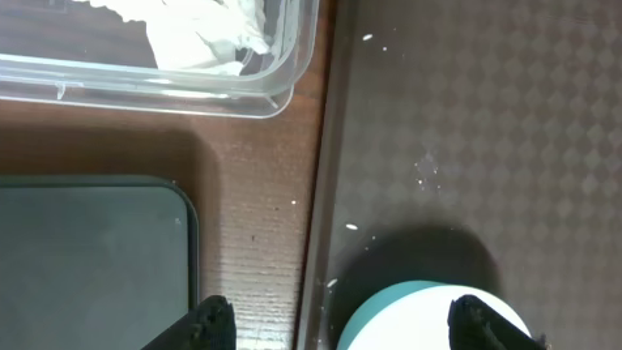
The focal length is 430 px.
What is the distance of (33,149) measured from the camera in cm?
23.1

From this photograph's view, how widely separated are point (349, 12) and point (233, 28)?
74 millimetres

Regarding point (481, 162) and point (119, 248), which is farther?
point (481, 162)

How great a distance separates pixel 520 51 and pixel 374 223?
0.149m

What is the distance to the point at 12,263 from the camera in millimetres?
232

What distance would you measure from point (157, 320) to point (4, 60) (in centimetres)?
15.8

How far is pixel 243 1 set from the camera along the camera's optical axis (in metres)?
0.205

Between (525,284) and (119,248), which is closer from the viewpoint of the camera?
(119,248)

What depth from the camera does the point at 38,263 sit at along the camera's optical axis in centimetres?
23.3

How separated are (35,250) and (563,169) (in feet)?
1.062

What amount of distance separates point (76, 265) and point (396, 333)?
182 millimetres

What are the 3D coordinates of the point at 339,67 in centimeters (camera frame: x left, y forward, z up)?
(-1.7, 24.9, 6.4)

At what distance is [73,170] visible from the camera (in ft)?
0.770

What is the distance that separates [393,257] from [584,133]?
159 mm

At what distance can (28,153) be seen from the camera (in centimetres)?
23.1

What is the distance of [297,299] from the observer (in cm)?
25.8

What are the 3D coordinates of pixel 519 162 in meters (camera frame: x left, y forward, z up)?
(-0.138, 0.272, 0.008)

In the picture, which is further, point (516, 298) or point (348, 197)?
point (516, 298)

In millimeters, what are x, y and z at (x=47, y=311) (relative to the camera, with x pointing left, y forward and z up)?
(140, 235, -73)

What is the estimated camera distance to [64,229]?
0.768 ft

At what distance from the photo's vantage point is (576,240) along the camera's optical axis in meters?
0.283
